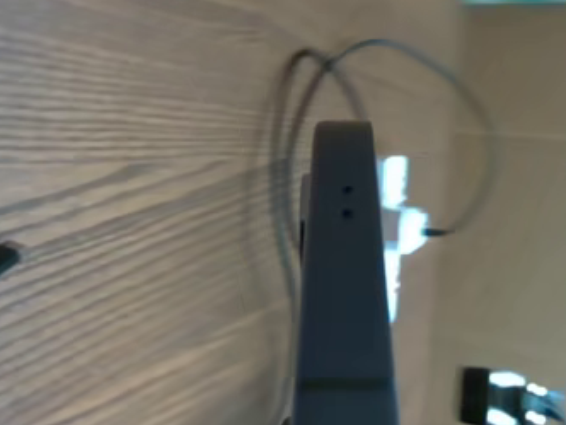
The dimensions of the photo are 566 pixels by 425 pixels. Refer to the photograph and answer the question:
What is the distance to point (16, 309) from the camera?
0.256m

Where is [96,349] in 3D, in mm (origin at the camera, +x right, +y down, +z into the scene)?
(-97, 72, 298)

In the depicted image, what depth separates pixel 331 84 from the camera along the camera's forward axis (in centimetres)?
51.1

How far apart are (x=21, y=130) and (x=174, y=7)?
0.120 m

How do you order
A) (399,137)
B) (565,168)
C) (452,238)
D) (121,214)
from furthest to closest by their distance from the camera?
(452,238), (565,168), (399,137), (121,214)

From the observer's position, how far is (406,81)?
70.0 centimetres

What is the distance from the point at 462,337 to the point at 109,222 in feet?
2.793

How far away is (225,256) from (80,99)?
0.154 metres

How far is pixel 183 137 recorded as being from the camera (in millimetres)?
342

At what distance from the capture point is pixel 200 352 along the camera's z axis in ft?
1.242

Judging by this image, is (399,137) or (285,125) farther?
(399,137)

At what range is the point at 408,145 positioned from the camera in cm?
74.0

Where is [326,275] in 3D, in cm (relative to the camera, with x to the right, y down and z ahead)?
(0.7, 1.0, 8.8)

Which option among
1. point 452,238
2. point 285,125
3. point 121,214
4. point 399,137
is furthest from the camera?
point 452,238

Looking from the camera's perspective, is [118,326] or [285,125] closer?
[118,326]

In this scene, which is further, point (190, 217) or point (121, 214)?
point (190, 217)

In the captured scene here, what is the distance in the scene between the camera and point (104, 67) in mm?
287

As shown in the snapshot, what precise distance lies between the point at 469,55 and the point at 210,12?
71.3 centimetres

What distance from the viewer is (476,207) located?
3.160 ft

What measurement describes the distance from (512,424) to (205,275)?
22.7 cm

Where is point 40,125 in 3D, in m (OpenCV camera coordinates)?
(-0.105, -0.038, 0.259)

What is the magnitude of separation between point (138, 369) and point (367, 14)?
0.415 metres

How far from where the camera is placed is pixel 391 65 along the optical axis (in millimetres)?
648
